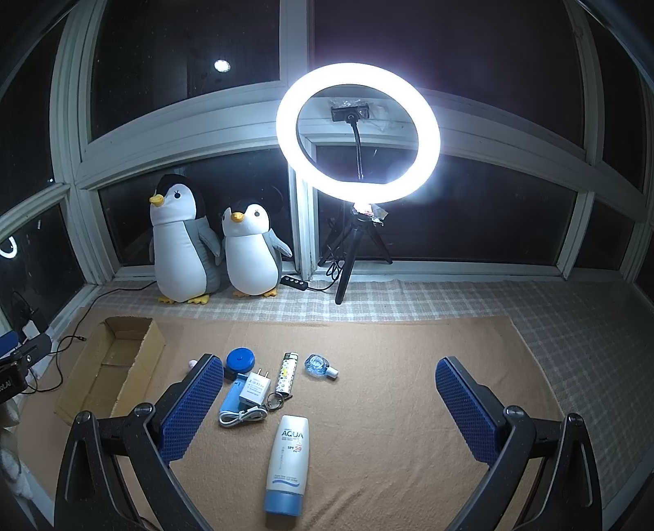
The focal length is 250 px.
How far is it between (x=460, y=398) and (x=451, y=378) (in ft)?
0.038

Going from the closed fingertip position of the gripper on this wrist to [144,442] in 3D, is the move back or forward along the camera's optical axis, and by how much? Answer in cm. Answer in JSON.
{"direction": "back", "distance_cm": 8.2}

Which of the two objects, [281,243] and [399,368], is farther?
[281,243]

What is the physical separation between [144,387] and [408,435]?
0.432 metres

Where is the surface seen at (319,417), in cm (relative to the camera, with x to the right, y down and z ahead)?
(-1.3, 19.0, 32.4)

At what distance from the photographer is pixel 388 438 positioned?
0.292m

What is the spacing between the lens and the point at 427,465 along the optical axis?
25.0 cm

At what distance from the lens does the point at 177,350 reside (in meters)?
0.418

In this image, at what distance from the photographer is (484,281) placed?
23.70 inches

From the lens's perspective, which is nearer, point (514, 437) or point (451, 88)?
point (514, 437)

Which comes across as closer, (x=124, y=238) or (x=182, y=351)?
(x=182, y=351)

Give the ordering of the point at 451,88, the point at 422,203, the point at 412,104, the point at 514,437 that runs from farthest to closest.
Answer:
the point at 422,203
the point at 451,88
the point at 412,104
the point at 514,437

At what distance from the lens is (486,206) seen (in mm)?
548

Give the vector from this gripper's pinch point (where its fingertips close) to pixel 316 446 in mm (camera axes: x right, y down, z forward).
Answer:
(-17, 180, 156)

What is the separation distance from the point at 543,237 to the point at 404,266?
499mm

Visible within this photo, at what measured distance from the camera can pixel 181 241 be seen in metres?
0.477

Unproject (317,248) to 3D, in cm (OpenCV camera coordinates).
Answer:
(-2.6, -8.5, 60.9)

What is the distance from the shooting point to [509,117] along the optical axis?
14.44 inches

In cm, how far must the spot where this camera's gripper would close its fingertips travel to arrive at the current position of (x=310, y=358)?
28.5

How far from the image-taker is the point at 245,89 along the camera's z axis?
0.367m

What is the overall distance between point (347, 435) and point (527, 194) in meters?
0.733

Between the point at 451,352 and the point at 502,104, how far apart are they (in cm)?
56.9

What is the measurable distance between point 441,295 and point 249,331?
1.439 feet

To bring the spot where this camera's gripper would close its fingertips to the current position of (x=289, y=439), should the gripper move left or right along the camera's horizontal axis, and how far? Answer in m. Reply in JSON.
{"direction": "left", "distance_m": 0.050}

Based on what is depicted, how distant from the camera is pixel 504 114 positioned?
0.366 m

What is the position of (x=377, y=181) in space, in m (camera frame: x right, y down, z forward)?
(0.087, -0.180, 0.410)

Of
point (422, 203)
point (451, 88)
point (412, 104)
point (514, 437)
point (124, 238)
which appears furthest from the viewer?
point (124, 238)
